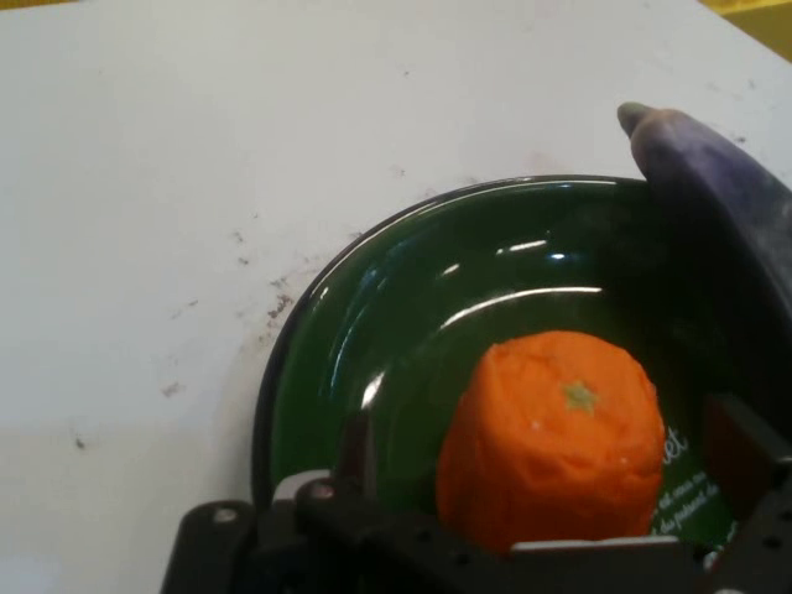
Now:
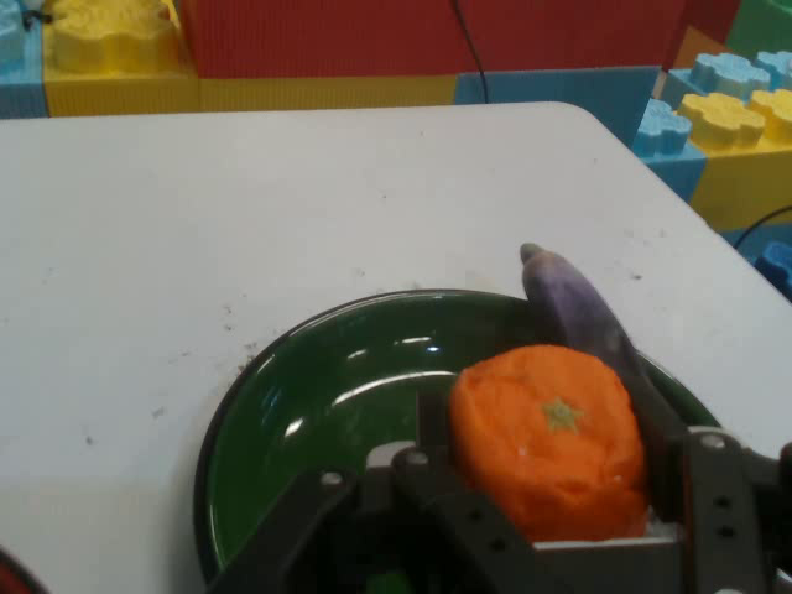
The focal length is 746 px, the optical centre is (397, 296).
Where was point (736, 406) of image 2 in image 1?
out of view
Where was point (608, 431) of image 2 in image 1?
moved
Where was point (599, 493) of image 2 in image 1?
moved
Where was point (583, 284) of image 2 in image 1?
[728, 145]
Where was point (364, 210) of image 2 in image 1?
[385, 93]
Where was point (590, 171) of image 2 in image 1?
[647, 19]
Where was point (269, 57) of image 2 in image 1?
out of view
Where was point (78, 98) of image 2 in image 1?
out of view
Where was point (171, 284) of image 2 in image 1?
[156, 212]
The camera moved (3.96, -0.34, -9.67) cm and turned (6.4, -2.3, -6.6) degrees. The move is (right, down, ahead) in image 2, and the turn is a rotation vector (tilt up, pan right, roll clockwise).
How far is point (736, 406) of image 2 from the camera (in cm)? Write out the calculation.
Match in image 1: out of view, so can't triangulate
Depth by eye ≈ 39.0 cm
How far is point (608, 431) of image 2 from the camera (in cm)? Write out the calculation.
Match in image 1: it moved, so can't triangulate
Depth by eye ≈ 15.9 cm
